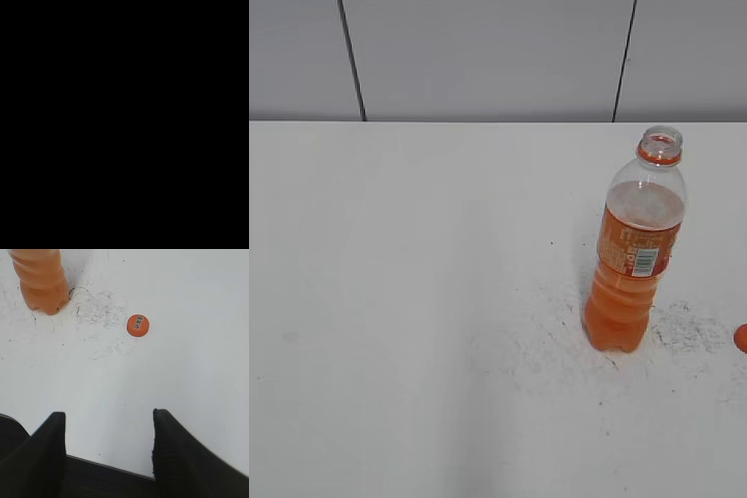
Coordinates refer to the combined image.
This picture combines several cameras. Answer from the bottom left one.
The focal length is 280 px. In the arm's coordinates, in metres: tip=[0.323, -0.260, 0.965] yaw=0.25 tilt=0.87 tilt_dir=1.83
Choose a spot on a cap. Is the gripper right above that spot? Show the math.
Cap: at (138, 326)
Spot straight below the gripper: (108, 478)
Gap right in the picture ~ 0.040 m
Gap up in the picture ~ 0.181 m
Picture right, in the arm's axes = (cos(yaw), sin(yaw)) = (cos(0.25), sin(0.25)) = (0.969, 0.247)
Picture up, in the arm's axes = (-sin(yaw), cos(yaw)) = (-0.247, 0.969)
Move = gap right * picture right + gap up * picture up = 0.040 * (0.969, 0.247) + 0.181 * (-0.247, 0.969) = (-0.006, 0.185) m
Goal = tip + move = (0.323, -0.260) + (-0.006, 0.185) = (0.317, -0.075) m
Length of the move = sqrt((-0.006)**2 + 0.185**2) = 0.185 m
Lined up (within 0.02 m)? 0.185 >= 0.02, so no
